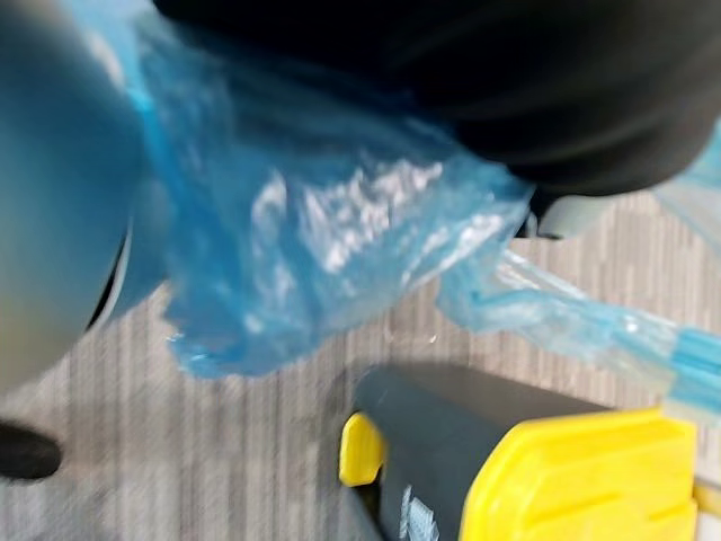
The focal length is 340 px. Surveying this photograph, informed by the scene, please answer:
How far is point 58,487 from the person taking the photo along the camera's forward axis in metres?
0.490

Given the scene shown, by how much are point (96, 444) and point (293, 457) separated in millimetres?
304

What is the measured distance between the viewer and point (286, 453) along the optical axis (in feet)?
2.055

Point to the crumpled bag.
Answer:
(316, 237)

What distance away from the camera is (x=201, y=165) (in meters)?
0.062

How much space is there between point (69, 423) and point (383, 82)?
663 mm

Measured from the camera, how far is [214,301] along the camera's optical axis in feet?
0.251

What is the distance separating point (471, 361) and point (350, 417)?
0.320 m

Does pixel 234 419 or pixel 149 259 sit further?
pixel 234 419

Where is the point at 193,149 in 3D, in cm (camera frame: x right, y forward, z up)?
(-3.1, 6.1, 2.3)

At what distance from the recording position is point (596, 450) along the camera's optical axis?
1.040 feet

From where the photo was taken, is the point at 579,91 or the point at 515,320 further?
the point at 515,320

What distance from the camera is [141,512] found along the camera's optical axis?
1.756 feet

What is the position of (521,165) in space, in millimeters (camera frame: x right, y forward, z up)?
(29, 66, 22)

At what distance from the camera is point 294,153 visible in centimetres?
6.4

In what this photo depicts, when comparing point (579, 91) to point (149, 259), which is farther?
point (149, 259)

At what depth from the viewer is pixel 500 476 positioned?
0.303 meters
